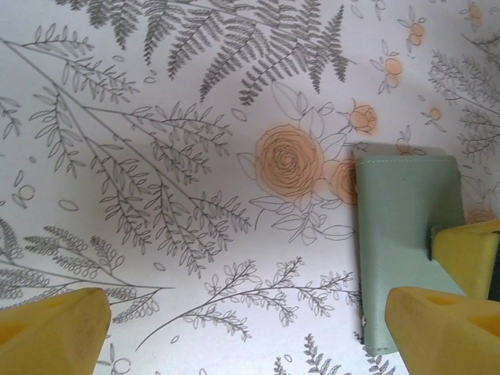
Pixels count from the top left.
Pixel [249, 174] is 0 centimetres above the tabletop.
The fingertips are 6 centimetres off the tabletop.
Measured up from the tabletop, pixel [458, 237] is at 4 centimetres.
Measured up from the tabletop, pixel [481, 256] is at 5 centimetres.
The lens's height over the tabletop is 15 centimetres.
